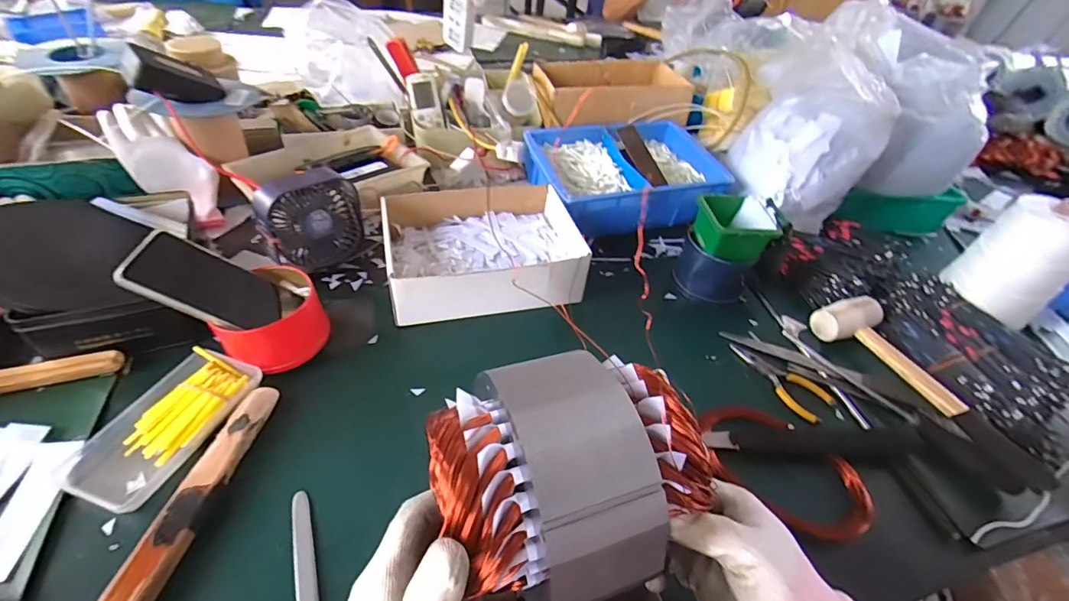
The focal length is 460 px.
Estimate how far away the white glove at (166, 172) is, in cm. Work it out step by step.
Edges: (101, 110), (219, 224)
Actual size ≈ 22.9 cm
Apparent size = √((219 - 101)² + (224 - 110)²) = 164 px
Distance from the camera = focal length · actual size / apparent size = 460 · 22.9 / 164 = 64.2 cm
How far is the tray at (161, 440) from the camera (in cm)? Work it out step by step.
Edges: (230, 358), (86, 501)
Actual size ≈ 18.6 cm
Apparent size = √((230 - 86)² + (501 - 358)²) = 203 px
Distance from the camera = focal length · actual size / apparent size = 460 · 18.6 / 203 = 42.1 cm
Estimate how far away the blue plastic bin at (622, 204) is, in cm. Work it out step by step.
Edges: (528, 180), (726, 166)
Actual size ≈ 33.3 cm
Apparent size = √((726 - 528)² + (180 - 166)²) = 198 px
Distance from the camera = focal length · actual size / apparent size = 460 · 33.3 / 198 = 77.4 cm
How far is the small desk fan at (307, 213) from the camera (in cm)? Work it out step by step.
Edges: (257, 224), (359, 195)
Actual size ≈ 13.4 cm
Apparent size = √((359 - 257)² + (224 - 195)²) = 106 px
Distance from the camera = focal length · actual size / apparent size = 460 · 13.4 / 106 = 58.2 cm
